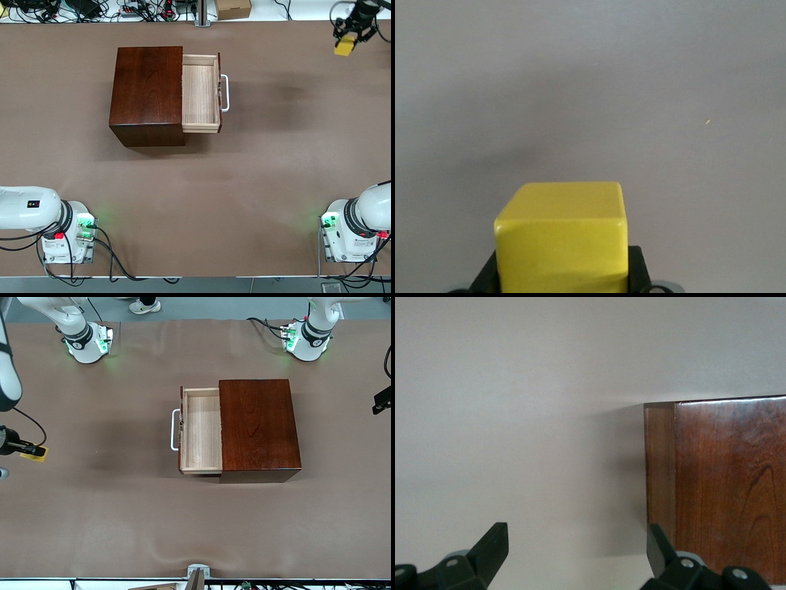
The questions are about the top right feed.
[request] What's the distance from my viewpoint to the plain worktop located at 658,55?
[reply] around 37.3 centimeters
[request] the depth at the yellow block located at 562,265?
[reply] around 13.2 centimeters
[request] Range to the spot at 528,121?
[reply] around 39.3 centimeters
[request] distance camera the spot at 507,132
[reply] around 39.7 centimeters
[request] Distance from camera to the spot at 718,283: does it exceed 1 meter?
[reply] no
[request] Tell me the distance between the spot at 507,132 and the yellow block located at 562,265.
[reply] around 28.6 centimeters
